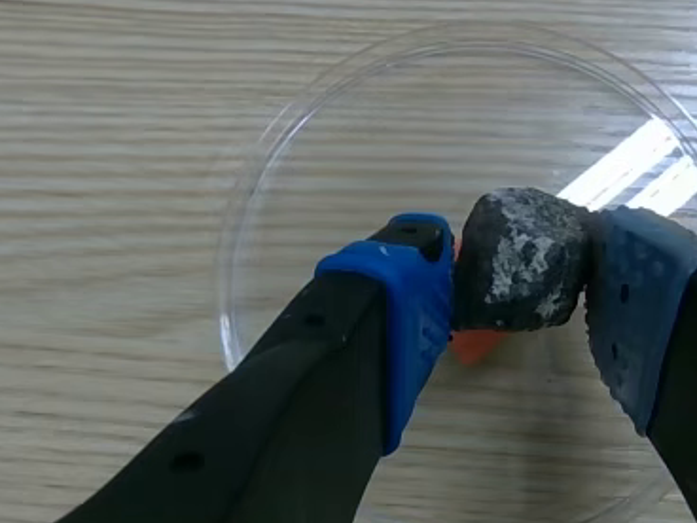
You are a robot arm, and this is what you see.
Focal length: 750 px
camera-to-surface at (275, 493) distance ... 0.082 meters
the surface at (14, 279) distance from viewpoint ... 0.147 meters
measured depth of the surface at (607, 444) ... 0.128 meters
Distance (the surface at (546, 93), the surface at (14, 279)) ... 0.106 meters
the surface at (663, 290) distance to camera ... 0.107 meters
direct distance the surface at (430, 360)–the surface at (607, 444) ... 0.035 meters
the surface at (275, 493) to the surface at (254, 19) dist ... 0.102 meters
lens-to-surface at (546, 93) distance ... 0.141 meters
